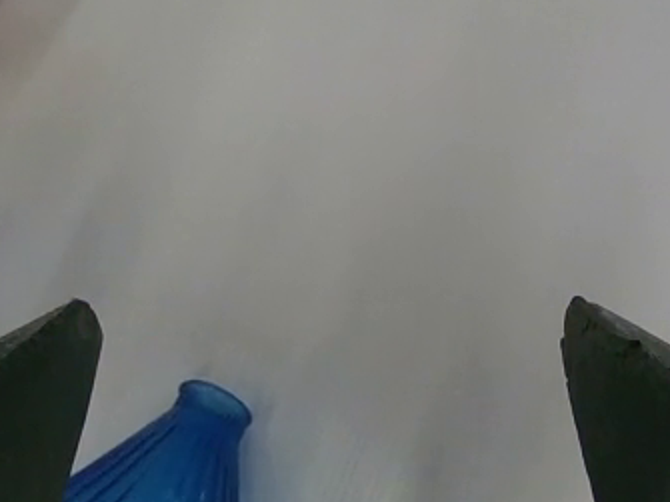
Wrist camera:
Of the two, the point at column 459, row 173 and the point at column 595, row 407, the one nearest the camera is the point at column 595, row 407.
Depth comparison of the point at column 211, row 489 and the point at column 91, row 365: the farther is the point at column 211, row 489.
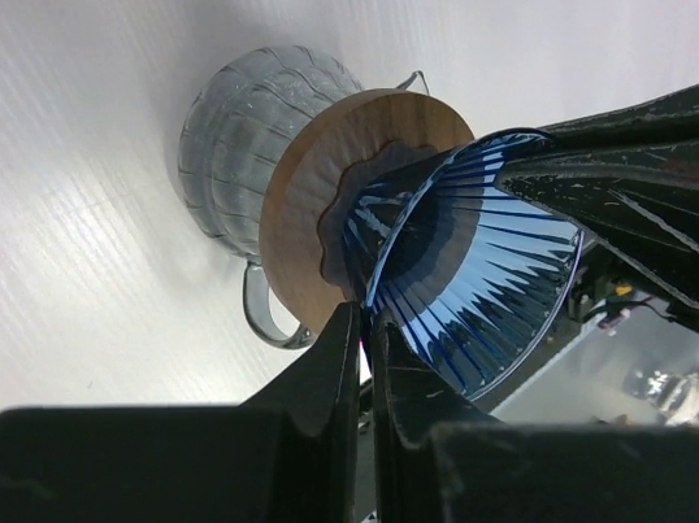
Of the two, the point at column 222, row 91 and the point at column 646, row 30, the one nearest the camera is the point at column 222, row 91.
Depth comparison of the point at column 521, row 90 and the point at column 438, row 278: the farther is the point at column 521, row 90.
